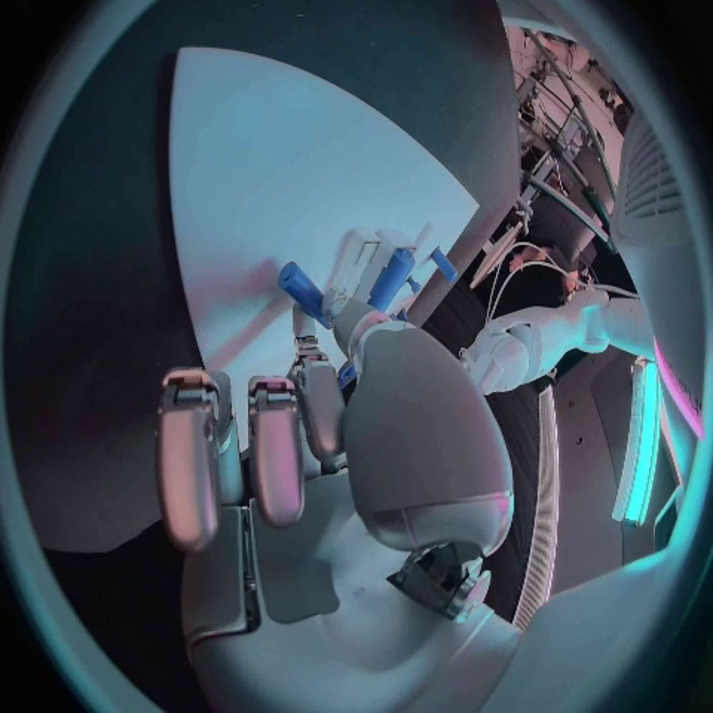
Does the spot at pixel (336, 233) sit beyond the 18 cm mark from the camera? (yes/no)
no
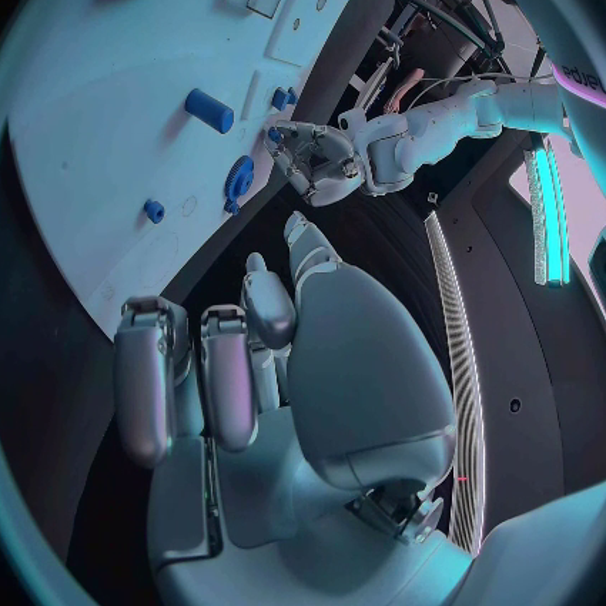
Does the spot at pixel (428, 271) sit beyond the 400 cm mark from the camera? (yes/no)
no
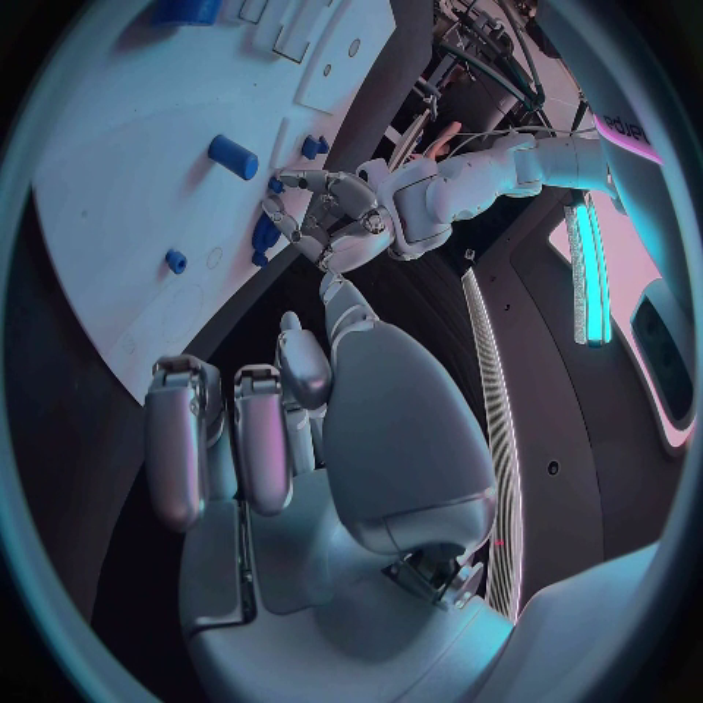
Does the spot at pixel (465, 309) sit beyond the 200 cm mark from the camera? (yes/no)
yes
